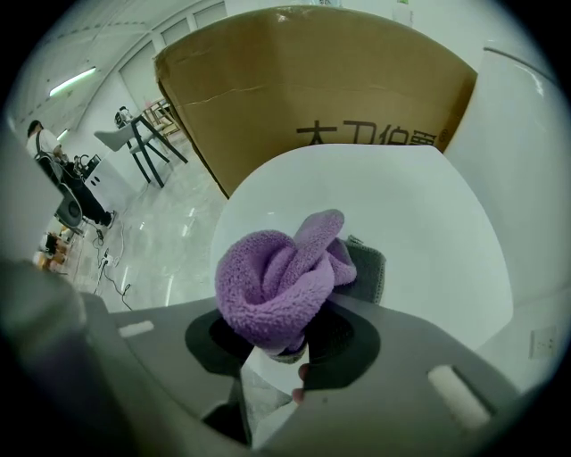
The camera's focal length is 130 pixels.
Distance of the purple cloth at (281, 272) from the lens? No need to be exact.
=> From the look of it, the purple cloth at (281, 272) is 3 in from the camera.
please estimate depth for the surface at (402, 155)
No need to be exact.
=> In camera coordinates, the surface at (402, 155) has a depth of 7 in.
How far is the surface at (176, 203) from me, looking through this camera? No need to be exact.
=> The range from the camera to the surface at (176, 203) is 33 in.
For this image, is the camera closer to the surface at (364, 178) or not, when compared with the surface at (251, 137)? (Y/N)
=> Y.
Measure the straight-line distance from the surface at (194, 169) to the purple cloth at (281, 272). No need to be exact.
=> The 3D distance between the surface at (194, 169) and the purple cloth at (281, 272) comes to 53 in.
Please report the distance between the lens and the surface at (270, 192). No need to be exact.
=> The estimated depth of the surface at (270, 192) from the camera is 7 in.
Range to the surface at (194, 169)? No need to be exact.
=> The surface at (194, 169) sits 41 in from the camera.
